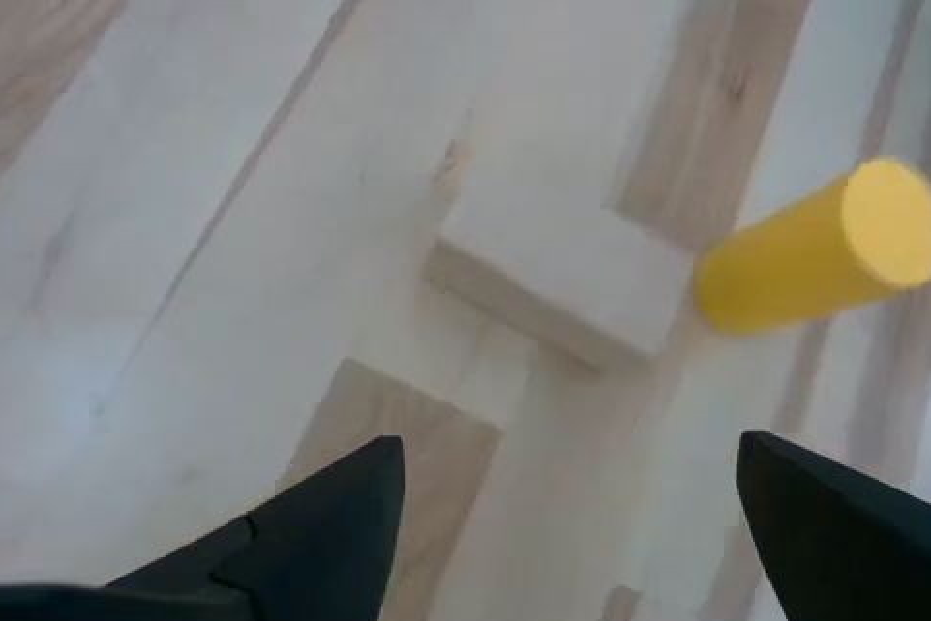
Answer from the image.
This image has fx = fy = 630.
Making a two-panel strip of the yellow cylinder at (817,246) and the plain wood block at (554,291) arranged as they are in the photo, which panel goes on the right, the plain wood block at (554,291) or the yellow cylinder at (817,246)?
=> The yellow cylinder.
In an unmirrored copy of the camera image, which side of the yellow cylinder at (817,246) would the plain wood block at (554,291) appear on: right or left?
=> Left.
